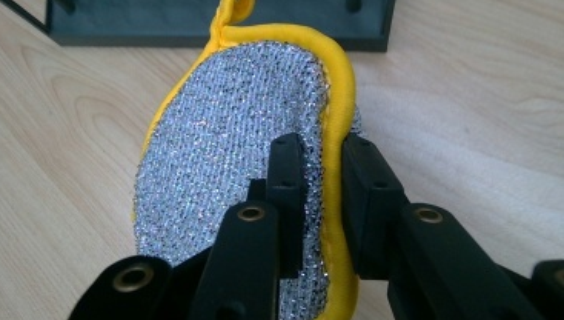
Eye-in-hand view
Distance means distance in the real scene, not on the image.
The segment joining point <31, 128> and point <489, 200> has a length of 28.0 centimeters.
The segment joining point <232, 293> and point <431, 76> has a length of 16.7 centimeters.
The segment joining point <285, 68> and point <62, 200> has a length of 17.5 centimeters.
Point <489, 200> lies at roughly 15.5 centimeters from the camera.
